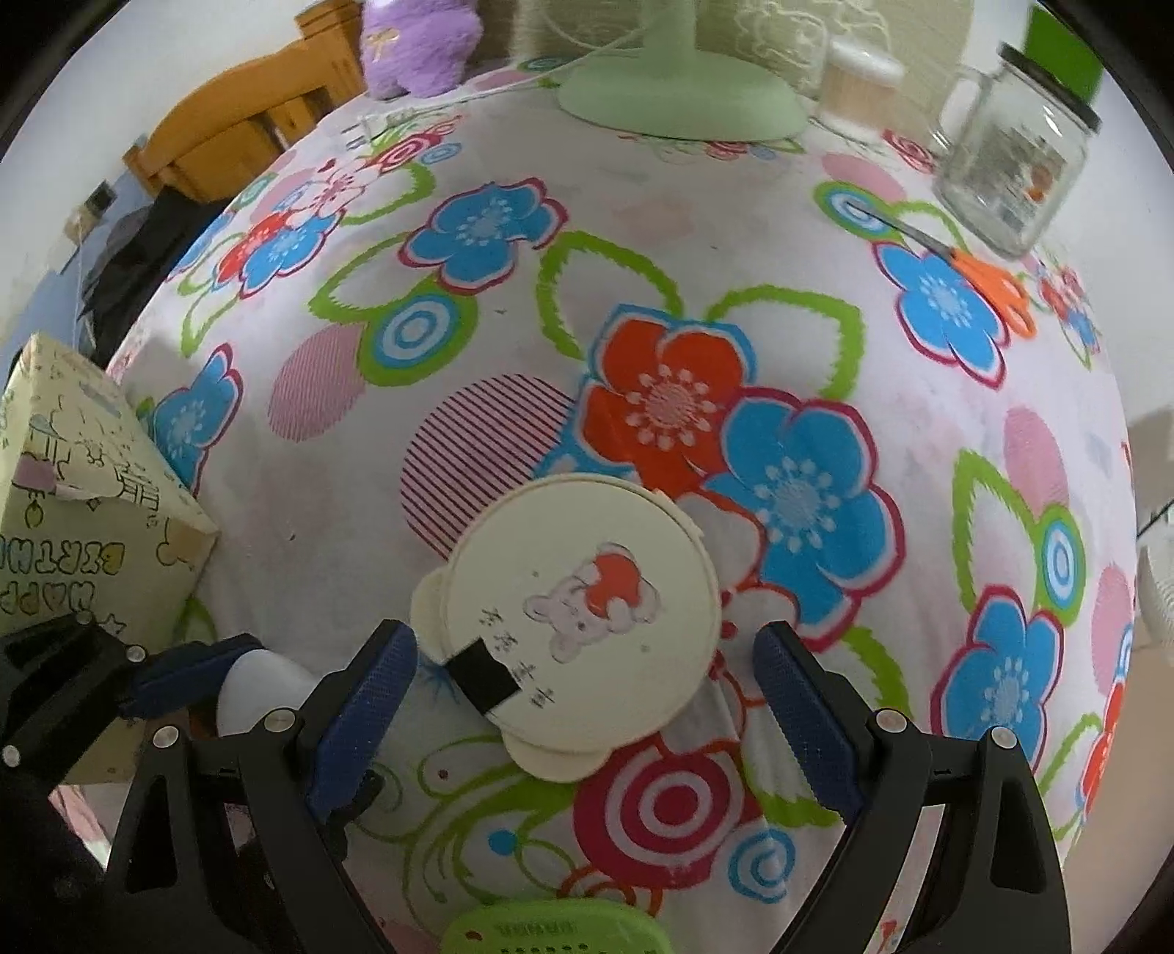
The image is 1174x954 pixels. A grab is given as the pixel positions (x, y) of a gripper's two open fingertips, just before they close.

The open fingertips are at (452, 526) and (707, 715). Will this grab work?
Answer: Yes

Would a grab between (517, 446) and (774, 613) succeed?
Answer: No

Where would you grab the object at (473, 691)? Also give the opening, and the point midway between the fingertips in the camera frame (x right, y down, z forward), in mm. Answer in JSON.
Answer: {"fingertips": [[486, 493], [657, 751]], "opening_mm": 88, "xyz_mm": [-5, 32, 118]}

